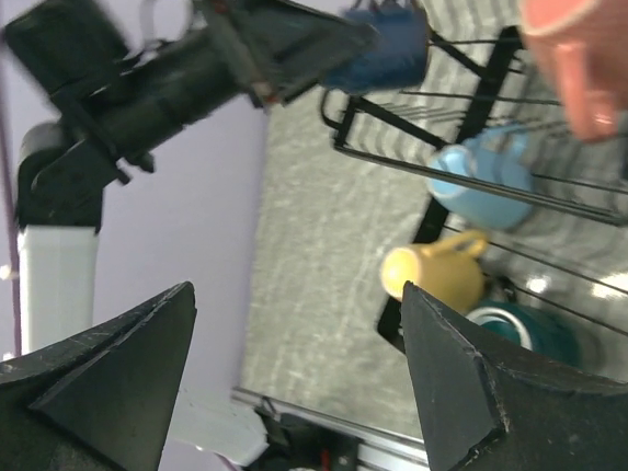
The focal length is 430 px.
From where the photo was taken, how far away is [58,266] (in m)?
0.33

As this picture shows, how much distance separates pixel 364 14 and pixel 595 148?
305mm

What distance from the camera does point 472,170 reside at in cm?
43.2

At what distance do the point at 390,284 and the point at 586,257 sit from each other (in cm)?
20.5

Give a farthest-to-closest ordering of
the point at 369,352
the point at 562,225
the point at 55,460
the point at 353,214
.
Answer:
the point at 353,214 > the point at 369,352 > the point at 562,225 > the point at 55,460

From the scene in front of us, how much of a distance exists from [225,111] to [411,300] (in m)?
0.96

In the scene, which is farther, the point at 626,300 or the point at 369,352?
the point at 369,352

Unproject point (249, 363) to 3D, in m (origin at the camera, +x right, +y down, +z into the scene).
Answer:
(-0.139, 0.274, 0.917)

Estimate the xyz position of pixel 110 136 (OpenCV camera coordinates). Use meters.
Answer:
(-0.143, -0.070, 0.301)

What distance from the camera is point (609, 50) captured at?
0.748 feet

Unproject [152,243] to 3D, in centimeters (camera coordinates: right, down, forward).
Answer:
(-32.6, 1.7, 86.7)

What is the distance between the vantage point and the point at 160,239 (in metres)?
0.88

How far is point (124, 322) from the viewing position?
0.340 feet

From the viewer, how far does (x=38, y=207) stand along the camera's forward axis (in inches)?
11.98

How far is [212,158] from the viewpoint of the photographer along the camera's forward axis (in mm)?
978

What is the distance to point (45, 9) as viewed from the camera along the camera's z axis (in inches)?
10.21

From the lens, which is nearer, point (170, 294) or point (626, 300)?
point (170, 294)

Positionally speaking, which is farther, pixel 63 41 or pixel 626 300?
pixel 626 300

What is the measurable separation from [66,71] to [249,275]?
74.2cm

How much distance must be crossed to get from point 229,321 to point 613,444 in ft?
3.09

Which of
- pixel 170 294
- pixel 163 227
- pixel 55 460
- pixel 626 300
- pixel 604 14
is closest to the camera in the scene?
pixel 55 460

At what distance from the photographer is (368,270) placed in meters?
0.70

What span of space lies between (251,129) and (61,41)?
79.6 centimetres
